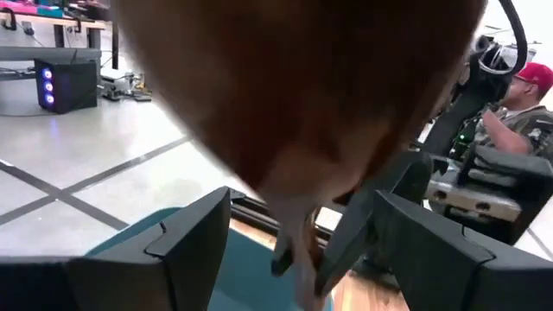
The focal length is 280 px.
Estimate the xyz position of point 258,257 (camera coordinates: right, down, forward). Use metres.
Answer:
(-0.028, 0.143, 0.403)

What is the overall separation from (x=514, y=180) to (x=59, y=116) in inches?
131.49

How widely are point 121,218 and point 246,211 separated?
54.36 inches

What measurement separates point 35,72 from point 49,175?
4.093ft

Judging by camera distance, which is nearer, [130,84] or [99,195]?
[99,195]

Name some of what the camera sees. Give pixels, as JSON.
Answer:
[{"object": "red cap", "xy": [538, 75]}]

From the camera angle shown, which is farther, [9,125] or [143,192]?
[9,125]

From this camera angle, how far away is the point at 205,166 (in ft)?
8.031

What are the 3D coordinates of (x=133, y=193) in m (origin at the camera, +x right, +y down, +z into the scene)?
(-0.992, 0.242, 1.904)

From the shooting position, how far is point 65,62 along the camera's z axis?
2.483 m

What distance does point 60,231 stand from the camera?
147.8 cm

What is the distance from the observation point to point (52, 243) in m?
1.402

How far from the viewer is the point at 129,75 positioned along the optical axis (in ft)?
11.508

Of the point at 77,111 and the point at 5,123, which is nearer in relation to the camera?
the point at 5,123

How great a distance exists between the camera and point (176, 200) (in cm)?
193.3

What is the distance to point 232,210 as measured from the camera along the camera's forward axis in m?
0.615

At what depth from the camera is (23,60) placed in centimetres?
242.7

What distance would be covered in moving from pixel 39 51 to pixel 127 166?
4.474ft
